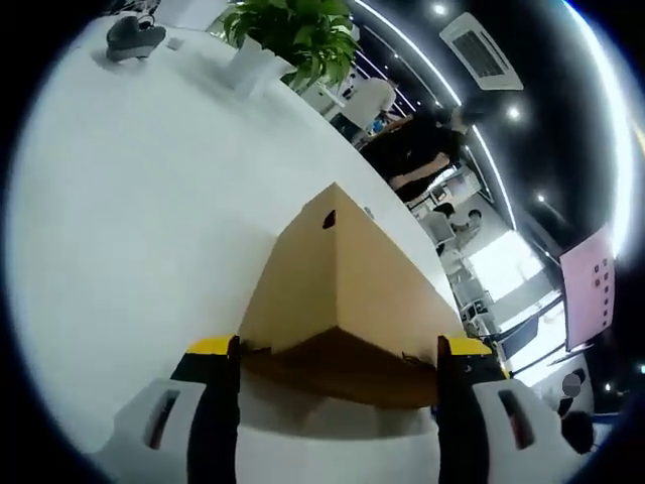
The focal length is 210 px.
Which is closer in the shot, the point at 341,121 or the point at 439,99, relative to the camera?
the point at 341,121

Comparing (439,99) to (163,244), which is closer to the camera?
(163,244)

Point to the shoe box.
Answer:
(348, 287)

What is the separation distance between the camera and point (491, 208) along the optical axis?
497.4cm

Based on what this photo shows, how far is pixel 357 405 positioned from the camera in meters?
0.175

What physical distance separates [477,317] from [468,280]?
83.4 cm

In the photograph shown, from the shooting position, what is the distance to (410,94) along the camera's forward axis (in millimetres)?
4758

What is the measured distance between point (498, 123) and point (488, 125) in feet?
1.136

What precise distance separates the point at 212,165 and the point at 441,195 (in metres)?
3.877

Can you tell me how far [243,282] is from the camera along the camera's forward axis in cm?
16.9

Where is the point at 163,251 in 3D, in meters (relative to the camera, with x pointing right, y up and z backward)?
(-0.130, -0.005, -0.123)

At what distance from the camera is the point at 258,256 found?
19.8cm

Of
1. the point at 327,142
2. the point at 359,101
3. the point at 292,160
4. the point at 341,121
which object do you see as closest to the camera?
the point at 292,160

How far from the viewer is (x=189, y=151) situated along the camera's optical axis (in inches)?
7.38

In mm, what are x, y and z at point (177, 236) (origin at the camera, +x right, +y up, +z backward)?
(-128, 7, -139)

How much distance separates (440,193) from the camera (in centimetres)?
338.4

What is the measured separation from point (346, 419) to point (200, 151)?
1.098 feet

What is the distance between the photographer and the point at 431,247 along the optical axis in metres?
1.082
